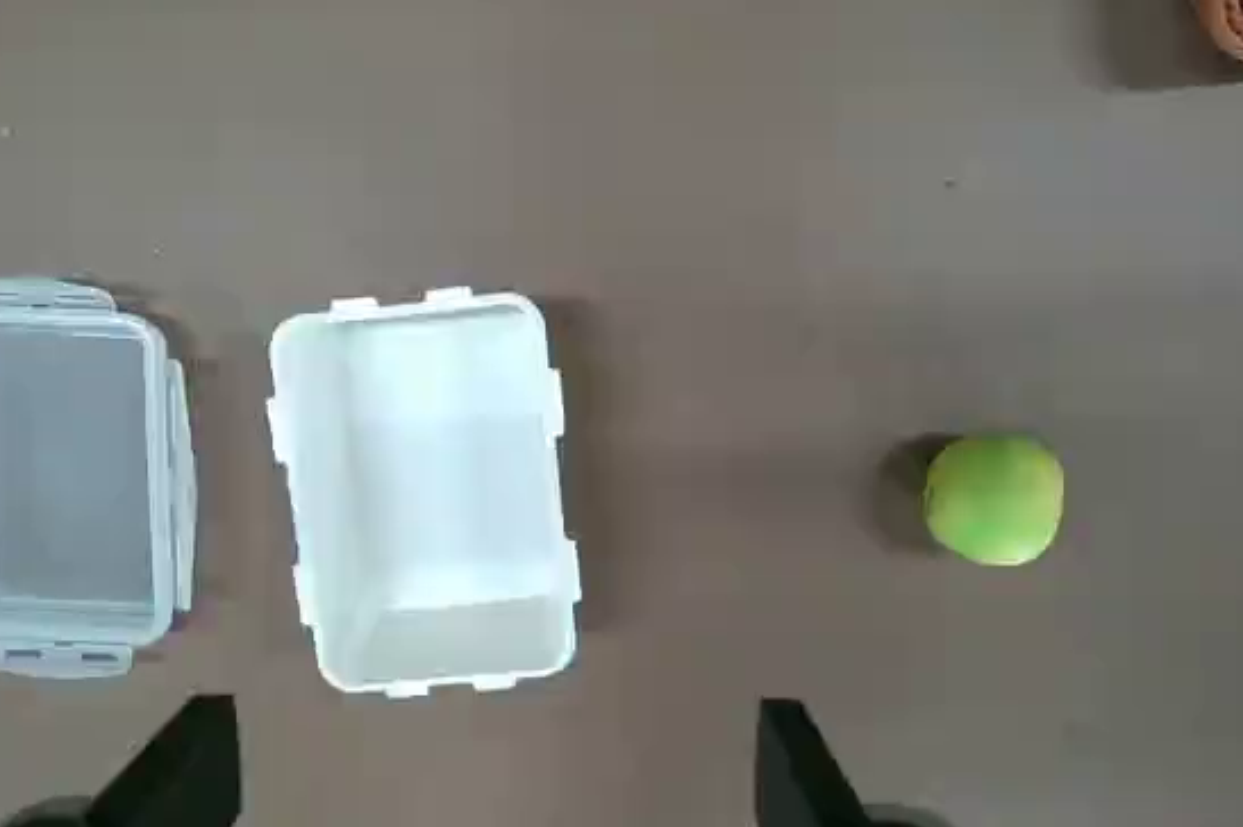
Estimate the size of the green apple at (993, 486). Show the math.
Real size ≈ 7.8 cm
Edges: (993, 437), (993, 564)
Size in pixels = 564 - 437 = 127 px
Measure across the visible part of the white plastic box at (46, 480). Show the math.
Real size ≈ 26.5 cm
Edges: (31, 280), (62, 678)
Size in pixels = sqrt((62 - 31)^2 + (678 - 280)^2) = 399 px
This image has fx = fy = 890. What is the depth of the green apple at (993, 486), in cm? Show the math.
Distance from the camera = focal length * real size / size in pixels = 890 * 7.8 / 127 = 54.7 cm
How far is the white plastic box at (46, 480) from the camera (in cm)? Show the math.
Distance from the camera = focal length * real size / size in pixels = 890 * 26.5 / 399 = 59.1 cm
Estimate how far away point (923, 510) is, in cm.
59.4
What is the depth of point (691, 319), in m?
0.574
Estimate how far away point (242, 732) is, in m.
0.626
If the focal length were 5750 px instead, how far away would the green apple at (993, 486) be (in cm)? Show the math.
Distance from the camera = focal length * real size / size in pixels = 5750 * 7.8 / 127 = 353.1 cm
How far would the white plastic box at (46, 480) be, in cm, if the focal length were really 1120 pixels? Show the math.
Distance from the camera = focal length * real size / size in pixels = 1120 * 26.5 / 399 = 74.4 cm
